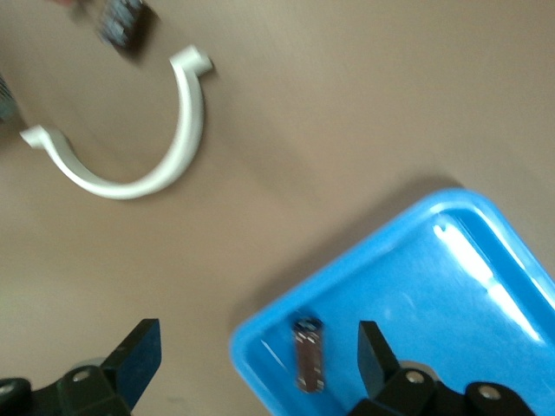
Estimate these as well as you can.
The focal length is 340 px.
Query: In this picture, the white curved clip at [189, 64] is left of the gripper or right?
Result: With the gripper as reference, the white curved clip at [189, 64] sits to the left.
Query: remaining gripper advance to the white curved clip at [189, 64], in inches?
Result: The white curved clip at [189, 64] lies ahead of the gripper tips, along the gripper axis, by 5.2in.
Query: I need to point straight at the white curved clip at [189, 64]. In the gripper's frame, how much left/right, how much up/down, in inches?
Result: To line the gripper up with the white curved clip at [189, 64] in its own frame, it should move 2.6in left and 6.9in up.
